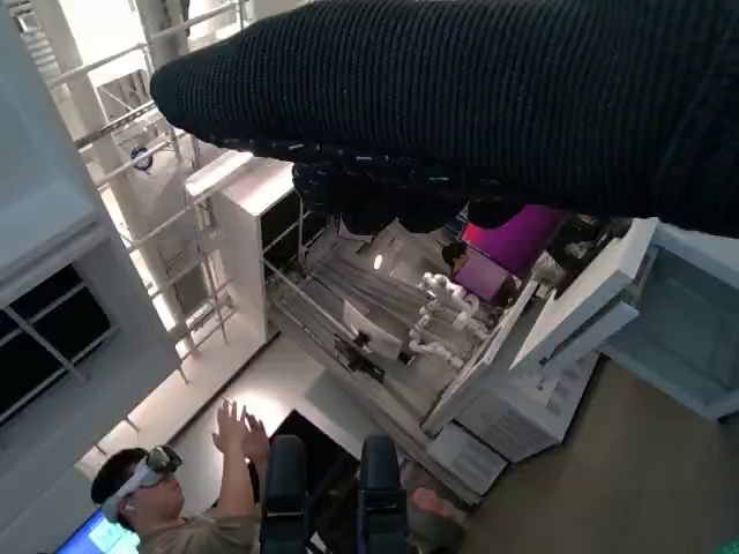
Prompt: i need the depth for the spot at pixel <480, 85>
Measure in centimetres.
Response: The camera is 6.5 centimetres from the spot at pixel <480, 85>.

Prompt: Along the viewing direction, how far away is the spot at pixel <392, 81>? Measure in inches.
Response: Maybe 2.8 inches.

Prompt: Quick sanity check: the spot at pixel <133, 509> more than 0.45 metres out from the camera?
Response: Yes

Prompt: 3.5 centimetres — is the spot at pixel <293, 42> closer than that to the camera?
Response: No

